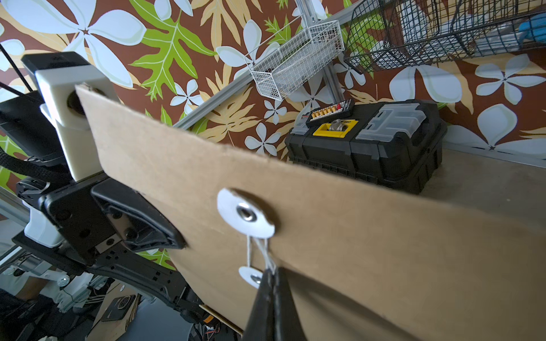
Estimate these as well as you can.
### Depth reading at the surface at column 237, row 143?
[1] 49.2 cm
[2] 71.8 cm
[2]

### Let me know the depth of the surface at column 295, row 45.
[1] 67.6 cm
[2] 38.6 cm
[3] 22.0 cm
[4] 118.5 cm
[1]

### Is the surface at column 278, row 48 further away from the camera than the surface at column 154, row 65?
[1] No
[2] Yes
[2]

### Camera-to-surface at column 428, row 137 range?
[1] 42.0 cm
[2] 20.2 cm
[1]

